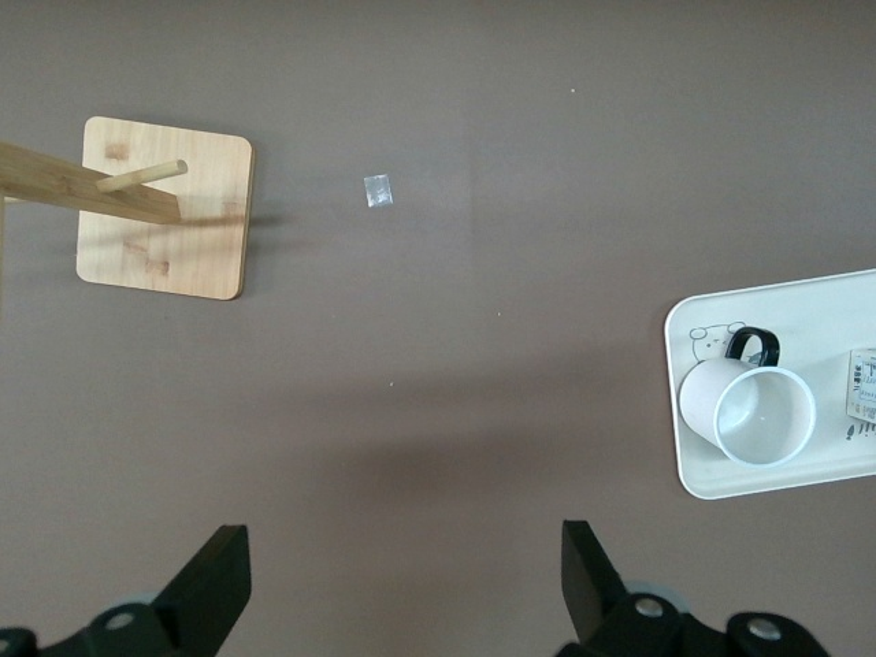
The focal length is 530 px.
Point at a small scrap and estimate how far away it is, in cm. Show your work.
Location: (377, 192)
Opposite edges: (375, 175), (381, 207)
Size in the image = √((381 - 375)² + (207 - 175)²) = 33 px
Real size ≈ 3.2 cm
Depth = focal length × real size / size in the image = 530 × 3.2 / 33 = 51.4 cm
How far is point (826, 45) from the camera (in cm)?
52.1
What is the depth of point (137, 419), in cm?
54.7
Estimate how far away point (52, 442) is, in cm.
54.7
